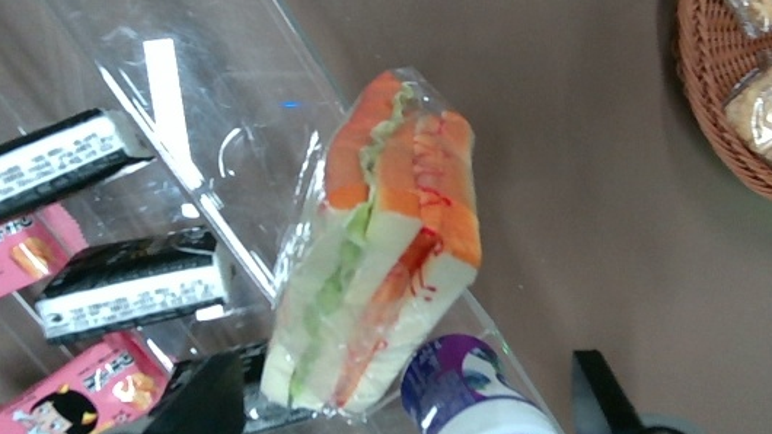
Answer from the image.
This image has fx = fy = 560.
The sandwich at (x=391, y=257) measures 2 inches across.
